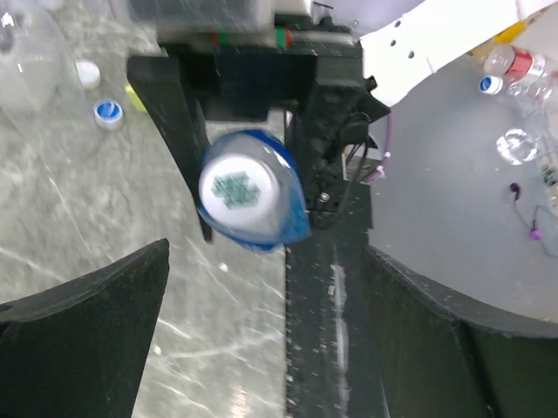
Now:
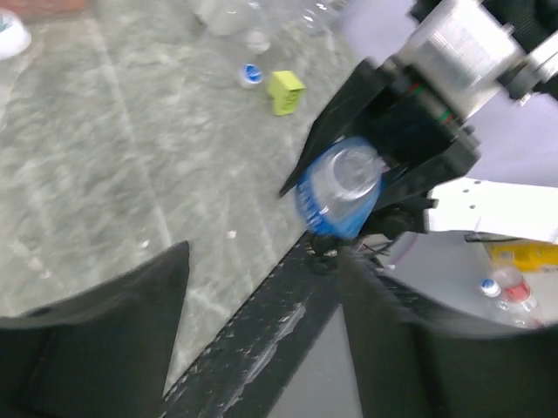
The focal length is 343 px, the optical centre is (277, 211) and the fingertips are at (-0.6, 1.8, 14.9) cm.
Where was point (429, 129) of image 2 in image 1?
[279, 59]
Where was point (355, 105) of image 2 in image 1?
[176, 109]
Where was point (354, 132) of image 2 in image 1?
[217, 120]
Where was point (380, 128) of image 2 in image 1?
[234, 94]
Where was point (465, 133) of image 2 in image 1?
[325, 33]
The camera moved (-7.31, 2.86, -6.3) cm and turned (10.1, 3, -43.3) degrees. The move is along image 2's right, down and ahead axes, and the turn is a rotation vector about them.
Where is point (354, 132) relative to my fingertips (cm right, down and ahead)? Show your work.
In image 1: (217, 120)
Lens distortion: small
With the camera's turn undone = (217, 120) rotated by (-10.1, -3, 43.3) degrees = (258, 155)
Parallax in x = 258 - 354 = -96 px
Pixels from centre = 258 - 277 = -19 px
Depth = (focal length × move right - pixels from centre × move ahead) / parallax = (343 × (-7.31) - (-19) × (-6.3)) / (-96) = (-2507.33 - 119.7) / (-96) = -2627.03 / (-96) = 27.4 cm
Right of the camera = (x - centre x) × depth / focal length = (354 - 277) × 27.4 / 343 = 6.2 cm
Down from the camera = (y - centre y) × depth / focal length = (132 - 211) × 27.4 / 343 = -6.3 cm
Offset = (right, down, depth) - fingertips = (6.2, -6.3, 27.4) - (-0.6, 1.8, 14.9) = (6.8, -8.1, 12.5) cm
Is that point where the fingertips would close? no
